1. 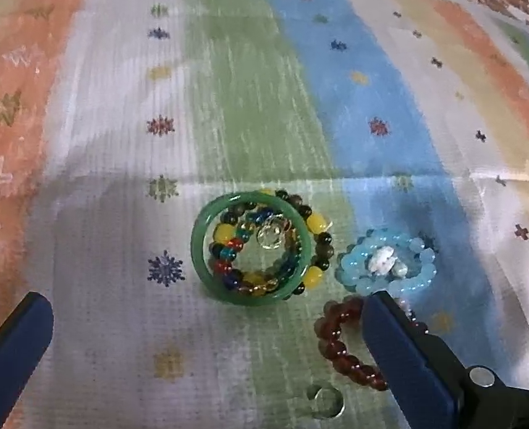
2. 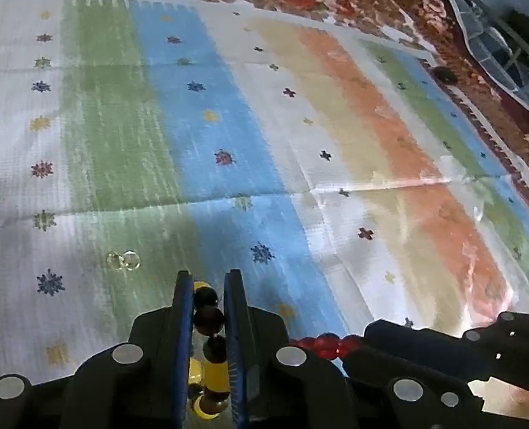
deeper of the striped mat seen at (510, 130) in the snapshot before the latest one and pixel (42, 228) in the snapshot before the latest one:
striped mat seen at (510, 130) in the snapshot before the latest one
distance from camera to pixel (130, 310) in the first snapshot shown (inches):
8
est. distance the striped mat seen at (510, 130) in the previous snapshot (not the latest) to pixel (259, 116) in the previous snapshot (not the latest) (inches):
13
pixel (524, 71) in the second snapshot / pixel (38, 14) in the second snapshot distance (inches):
58
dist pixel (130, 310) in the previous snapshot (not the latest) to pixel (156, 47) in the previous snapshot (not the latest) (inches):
10
